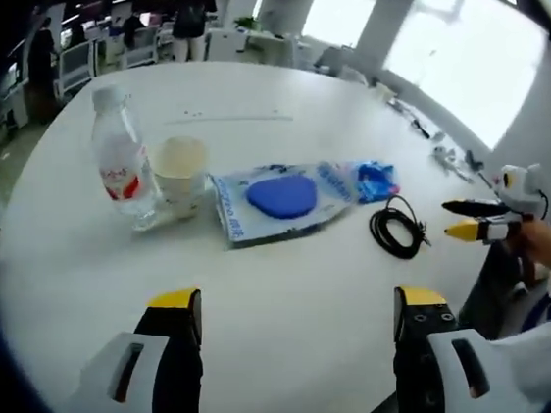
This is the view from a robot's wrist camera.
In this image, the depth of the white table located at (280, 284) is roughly 9 inches.
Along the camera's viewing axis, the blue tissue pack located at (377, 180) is 15 inches out.
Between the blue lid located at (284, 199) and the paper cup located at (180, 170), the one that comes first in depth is the paper cup.
